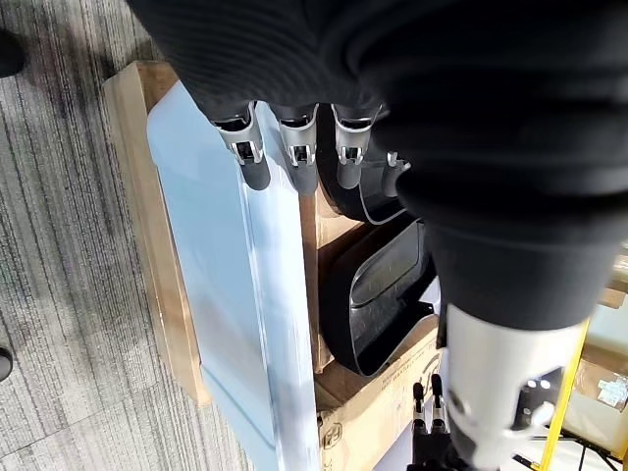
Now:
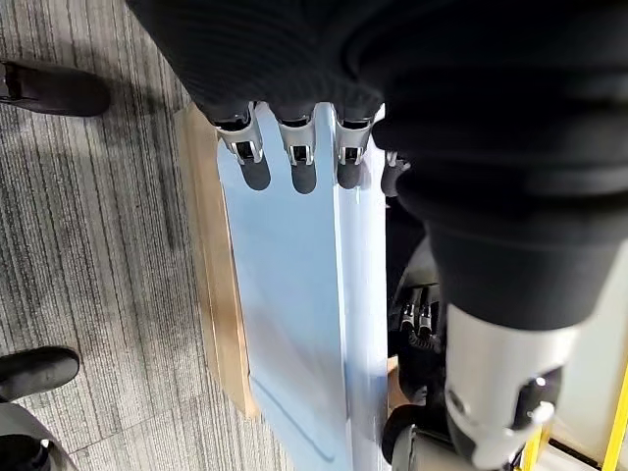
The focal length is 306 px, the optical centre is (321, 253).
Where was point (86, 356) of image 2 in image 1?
[20, 352]
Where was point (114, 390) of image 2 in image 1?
[55, 385]
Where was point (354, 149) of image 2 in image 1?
on the gripper
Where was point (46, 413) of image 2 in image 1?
out of view
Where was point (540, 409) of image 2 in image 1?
on the gripper
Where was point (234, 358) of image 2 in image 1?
[182, 347]
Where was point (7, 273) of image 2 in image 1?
out of view
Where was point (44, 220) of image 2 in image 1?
out of view
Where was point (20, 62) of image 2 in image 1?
out of view
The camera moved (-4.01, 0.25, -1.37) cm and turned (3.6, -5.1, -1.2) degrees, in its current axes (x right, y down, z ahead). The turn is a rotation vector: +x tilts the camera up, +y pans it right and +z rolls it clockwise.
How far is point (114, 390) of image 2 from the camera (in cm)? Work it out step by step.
Same point in image 1: (55, 385)
Lens distortion: small
With the camera's turn undone = (55, 385) rotated by (-3.6, 5.1, 1.2) degrees = (90, 393)
Parallax in x = 90 − 114 = -24 px
Pixels from centre = 90 − 321 = -231 px
Depth = (focal length × move right − pixels from centre × move ahead) ÷ parallax = (306 × (-4.01) − (-231) × (-1.37)) ÷ (-24) = (-1227.06 − 316.47) ÷ (-24) = -1543.53 ÷ (-24) = 64.3 cm
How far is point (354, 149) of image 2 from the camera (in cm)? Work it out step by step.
Same point in image 1: it moves with the camera, so can't triangulate
Depth by eye ≈ 14.9 cm
